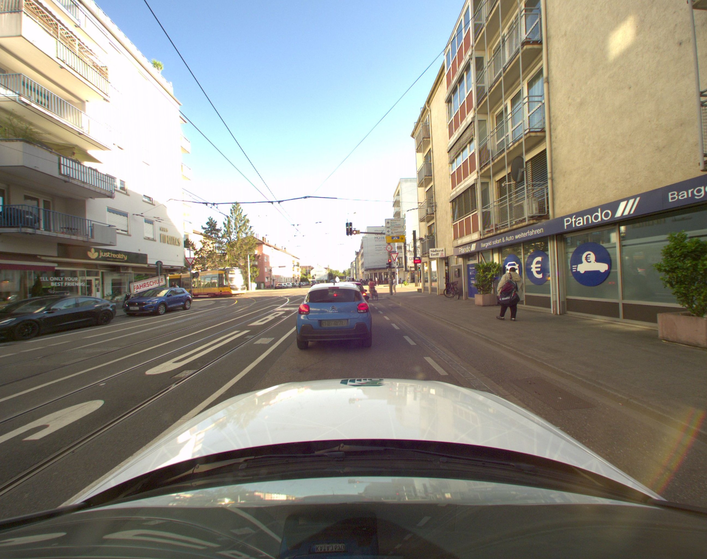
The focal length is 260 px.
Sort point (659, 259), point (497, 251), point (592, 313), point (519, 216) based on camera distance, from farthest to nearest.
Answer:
point (497, 251)
point (519, 216)
point (592, 313)
point (659, 259)

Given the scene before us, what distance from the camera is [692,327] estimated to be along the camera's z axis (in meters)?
4.38

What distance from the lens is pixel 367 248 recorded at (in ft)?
244

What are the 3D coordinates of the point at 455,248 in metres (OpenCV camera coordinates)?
(5.38, -1.62, 14.63)

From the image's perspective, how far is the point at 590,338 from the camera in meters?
5.31

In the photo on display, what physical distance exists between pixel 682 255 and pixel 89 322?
18542mm

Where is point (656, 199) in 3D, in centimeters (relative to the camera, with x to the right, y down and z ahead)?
(579, -151, 514)

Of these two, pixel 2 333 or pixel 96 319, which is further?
pixel 96 319

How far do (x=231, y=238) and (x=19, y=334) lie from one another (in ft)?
187

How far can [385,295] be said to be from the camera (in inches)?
949

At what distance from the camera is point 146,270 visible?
2172 cm

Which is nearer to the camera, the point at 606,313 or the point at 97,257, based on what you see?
the point at 606,313

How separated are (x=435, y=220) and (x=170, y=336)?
16734 millimetres

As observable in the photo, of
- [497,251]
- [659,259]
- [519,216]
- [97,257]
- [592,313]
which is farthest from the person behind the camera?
[97,257]

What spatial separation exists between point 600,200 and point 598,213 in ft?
2.45

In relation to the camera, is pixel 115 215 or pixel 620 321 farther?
pixel 115 215

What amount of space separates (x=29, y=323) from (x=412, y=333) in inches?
515

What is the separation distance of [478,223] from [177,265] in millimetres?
24226

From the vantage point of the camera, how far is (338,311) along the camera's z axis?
573cm

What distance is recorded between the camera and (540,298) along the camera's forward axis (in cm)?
914

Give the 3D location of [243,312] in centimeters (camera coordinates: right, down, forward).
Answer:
(-594, 177, 1369)

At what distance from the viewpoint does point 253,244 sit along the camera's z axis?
60615 mm

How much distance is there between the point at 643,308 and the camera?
5.95 m
